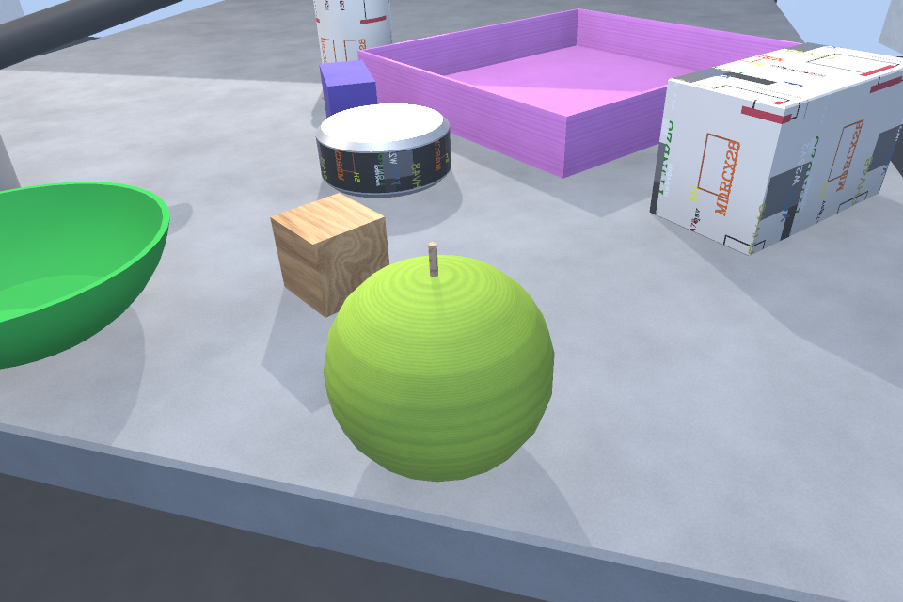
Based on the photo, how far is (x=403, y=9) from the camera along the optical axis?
0.960 m

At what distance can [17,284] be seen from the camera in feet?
1.046

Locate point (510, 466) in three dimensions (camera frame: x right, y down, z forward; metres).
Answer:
(0.019, 0.055, 0.216)

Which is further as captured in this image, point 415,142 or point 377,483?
point 415,142

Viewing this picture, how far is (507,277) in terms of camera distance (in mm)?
200

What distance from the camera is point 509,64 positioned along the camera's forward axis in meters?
0.654

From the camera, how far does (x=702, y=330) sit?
0.275m

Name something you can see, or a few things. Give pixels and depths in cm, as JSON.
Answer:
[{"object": "tray", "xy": [556, 79], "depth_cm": 60.1}, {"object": "can", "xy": [384, 150], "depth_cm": 38.0}]

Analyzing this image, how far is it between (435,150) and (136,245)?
176 millimetres

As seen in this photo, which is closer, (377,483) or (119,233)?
(377,483)

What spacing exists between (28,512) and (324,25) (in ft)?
4.093

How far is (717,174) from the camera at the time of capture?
1.062 feet

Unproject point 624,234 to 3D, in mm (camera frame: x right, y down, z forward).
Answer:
(92, -35, 349)

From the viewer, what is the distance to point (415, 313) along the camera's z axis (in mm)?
179

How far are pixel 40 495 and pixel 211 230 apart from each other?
1.299 m

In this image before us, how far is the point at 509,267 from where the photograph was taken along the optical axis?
324mm

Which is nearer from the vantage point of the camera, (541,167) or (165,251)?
(165,251)

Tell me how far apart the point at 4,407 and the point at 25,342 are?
0.102ft
